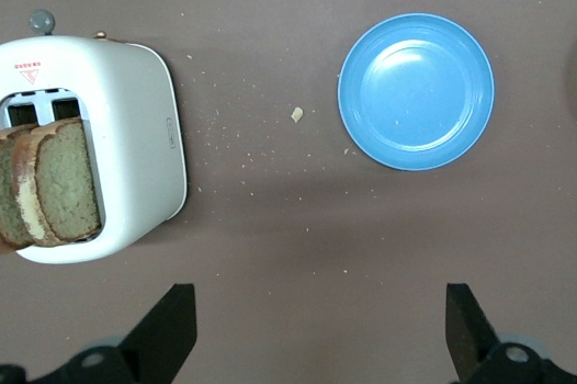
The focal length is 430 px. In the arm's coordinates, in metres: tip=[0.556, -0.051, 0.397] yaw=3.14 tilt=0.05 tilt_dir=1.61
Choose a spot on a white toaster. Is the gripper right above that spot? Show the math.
White toaster: pixel (110, 82)
Where the gripper would land: (340, 137)
Offset right in the picture: about -0.219 m
Offset up in the picture: about 0.080 m
Picture right, in the arm's axes = (cos(yaw), sin(yaw)) = (cos(3.14), sin(3.14)) = (-1.000, 0.002)
Picture up, in the arm's axes = (-sin(yaw), cos(yaw)) = (-0.002, -1.000)
Move = offset right * picture right + offset up * picture up = -0.219 * (-1.000, 0.002) + 0.080 * (-0.002, -1.000) = (0.219, -0.080) m
Goal = tip + move = (0.556, -0.051) + (0.219, -0.080) = (0.775, -0.131) m
Distance to move = sqrt(0.219^2 + (-0.080)^2) = 0.233 m
Lined up (within 0.02 m)? 0.233 >= 0.02, so no
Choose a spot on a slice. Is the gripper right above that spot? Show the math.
Slice: pixel (54, 187)
Where the gripper would land: (340, 137)
Offset right in the picture: about -0.241 m
Offset up in the picture: about -0.006 m
Picture right, in the arm's axes = (cos(yaw), sin(yaw)) = (cos(3.14), sin(3.14)) = (-1.000, 0.002)
Picture up, in the arm's axes = (-sin(yaw), cos(yaw)) = (-0.002, -1.000)
Move = offset right * picture right + offset up * picture up = -0.241 * (-1.000, 0.002) + (-0.006) * (-0.002, -1.000) = (0.241, 0.006) m
Goal = tip + move = (0.556, -0.051) + (0.241, 0.006) = (0.797, -0.045) m
Distance to move = sqrt(0.241^2 + 0.006^2) = 0.241 m
Lined up (within 0.02 m)? 0.241 >= 0.02, so no
